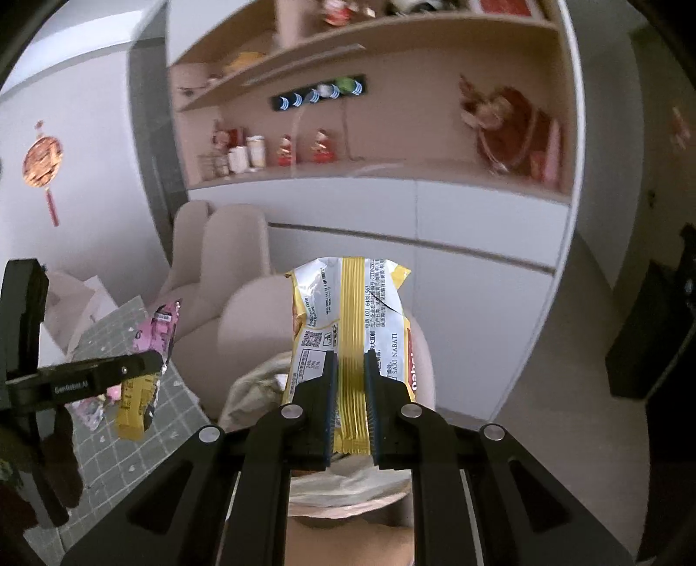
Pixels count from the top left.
Input: Pixel (316, 165) vs pixel (139, 282), which is nearer the lens? Answer in a sentence.
Output: Checking pixel (316, 165) against pixel (139, 282), the one with less depth is pixel (316, 165).
Input: Estimate depth: pixel (203, 221). Answer in a sentence.
Output: The range from the camera to pixel (203, 221) is 1.122 m.
Input: Could you estimate how far pixel (290, 73) is from the camera? Answer in a sentence.
Output: The z-distance from the camera to pixel (290, 73) is 0.859 m.
Input: Which one's nearer, pixel (167, 187) or pixel (186, 115)? Answer in a sentence.
Output: In this photo, of pixel (167, 187) and pixel (186, 115), the one closer to the camera is pixel (186, 115).
